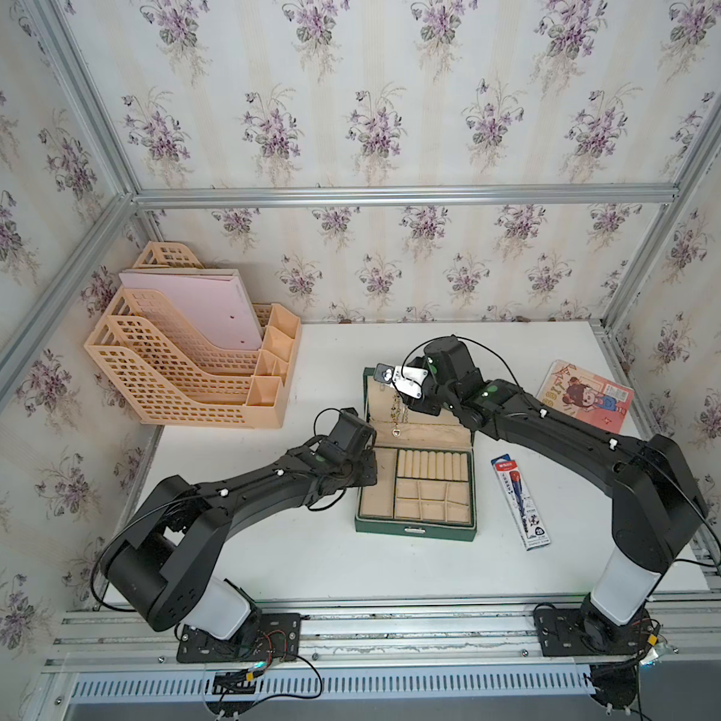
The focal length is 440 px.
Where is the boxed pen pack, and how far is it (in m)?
(533, 534), 0.850 m
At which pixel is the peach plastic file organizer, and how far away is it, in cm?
(148, 352), 95.3 cm
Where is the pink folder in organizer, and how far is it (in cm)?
(222, 315), 97.0 cm
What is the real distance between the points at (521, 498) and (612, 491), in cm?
44.3
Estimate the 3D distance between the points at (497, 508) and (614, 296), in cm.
69.8
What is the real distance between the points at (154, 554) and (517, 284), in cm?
103.5
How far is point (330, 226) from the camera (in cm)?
106.1
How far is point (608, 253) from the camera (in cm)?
110.8
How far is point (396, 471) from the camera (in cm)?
88.8
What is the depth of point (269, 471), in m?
0.579
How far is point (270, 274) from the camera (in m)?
1.162
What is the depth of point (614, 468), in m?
0.482
